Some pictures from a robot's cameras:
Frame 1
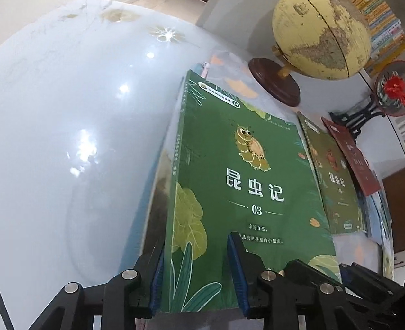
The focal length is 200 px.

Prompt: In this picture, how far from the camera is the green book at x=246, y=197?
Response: 151 millimeters

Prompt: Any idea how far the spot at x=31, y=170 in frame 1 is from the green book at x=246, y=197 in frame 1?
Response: 178 millimeters

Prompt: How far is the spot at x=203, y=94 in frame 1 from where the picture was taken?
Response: 191 millimeters

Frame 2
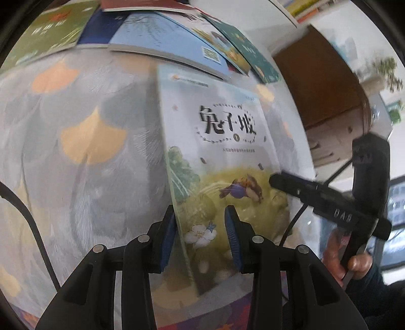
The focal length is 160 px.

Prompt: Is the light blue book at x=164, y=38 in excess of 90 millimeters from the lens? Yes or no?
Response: Yes

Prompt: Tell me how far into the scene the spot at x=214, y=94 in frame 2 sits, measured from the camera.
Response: 173 millimeters

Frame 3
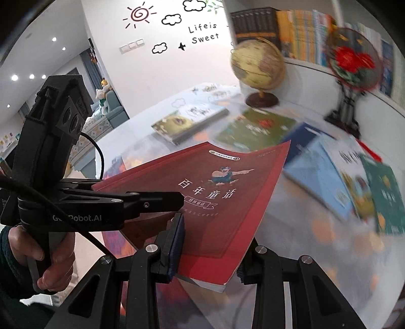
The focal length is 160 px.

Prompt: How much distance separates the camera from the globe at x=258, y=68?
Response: 366 millimeters

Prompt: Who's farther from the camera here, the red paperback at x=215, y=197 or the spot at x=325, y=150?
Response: The spot at x=325, y=150

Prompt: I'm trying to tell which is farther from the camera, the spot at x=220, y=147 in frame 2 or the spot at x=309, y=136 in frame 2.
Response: The spot at x=309, y=136 in frame 2

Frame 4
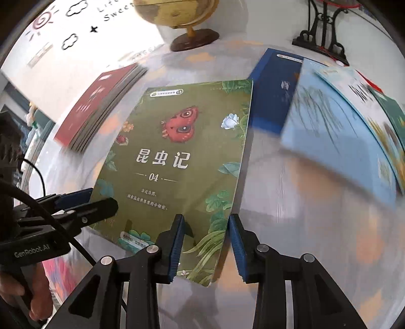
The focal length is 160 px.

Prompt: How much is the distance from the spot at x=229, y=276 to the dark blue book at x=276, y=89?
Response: 206 millimeters

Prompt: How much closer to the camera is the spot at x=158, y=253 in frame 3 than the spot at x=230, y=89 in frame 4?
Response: 86 millimeters

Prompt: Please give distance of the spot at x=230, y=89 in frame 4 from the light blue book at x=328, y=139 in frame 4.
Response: 123 millimeters

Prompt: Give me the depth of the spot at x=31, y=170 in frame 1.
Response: 115 millimeters

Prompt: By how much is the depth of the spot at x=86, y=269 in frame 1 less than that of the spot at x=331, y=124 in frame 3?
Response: 272 millimeters

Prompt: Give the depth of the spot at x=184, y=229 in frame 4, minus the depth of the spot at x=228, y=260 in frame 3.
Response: 28 millimeters

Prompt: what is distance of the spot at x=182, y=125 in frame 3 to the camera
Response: 450 millimeters

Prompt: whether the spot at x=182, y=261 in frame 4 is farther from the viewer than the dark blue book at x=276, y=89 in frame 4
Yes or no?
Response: No

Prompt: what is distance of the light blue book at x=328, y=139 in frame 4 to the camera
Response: 107 millimeters

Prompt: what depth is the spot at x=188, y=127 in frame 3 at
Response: 440 millimeters

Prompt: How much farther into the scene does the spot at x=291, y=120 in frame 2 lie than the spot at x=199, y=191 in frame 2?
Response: 174 millimeters

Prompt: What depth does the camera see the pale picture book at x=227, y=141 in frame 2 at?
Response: 165 millimeters

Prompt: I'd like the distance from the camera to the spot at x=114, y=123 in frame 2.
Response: 110 millimeters

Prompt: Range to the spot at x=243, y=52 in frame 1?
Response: 388 millimeters

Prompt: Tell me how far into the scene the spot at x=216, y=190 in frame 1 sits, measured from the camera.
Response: 139 millimeters

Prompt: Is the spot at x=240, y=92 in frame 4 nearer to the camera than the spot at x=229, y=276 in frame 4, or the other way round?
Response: The spot at x=229, y=276 in frame 4

